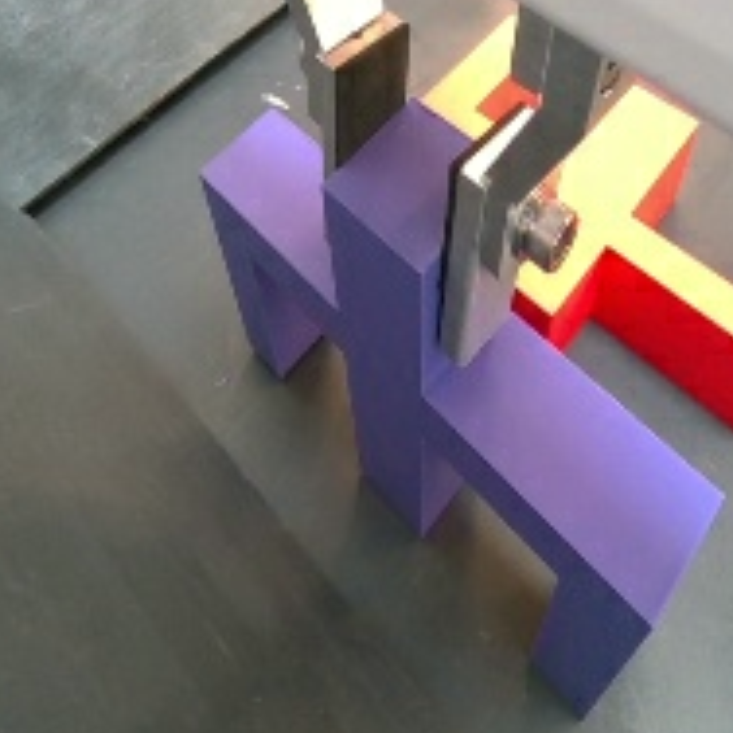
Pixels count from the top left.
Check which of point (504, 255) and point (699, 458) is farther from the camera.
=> point (699, 458)
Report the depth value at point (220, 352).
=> 24.8 centimeters
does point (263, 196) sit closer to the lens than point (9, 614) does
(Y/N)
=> N
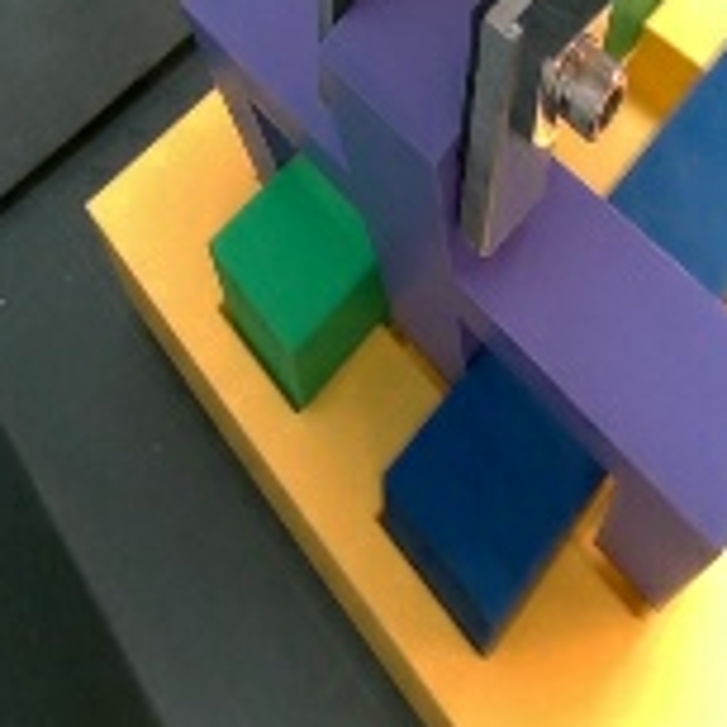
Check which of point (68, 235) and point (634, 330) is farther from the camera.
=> point (68, 235)
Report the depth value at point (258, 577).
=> 25.9 centimeters
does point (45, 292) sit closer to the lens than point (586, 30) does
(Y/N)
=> N
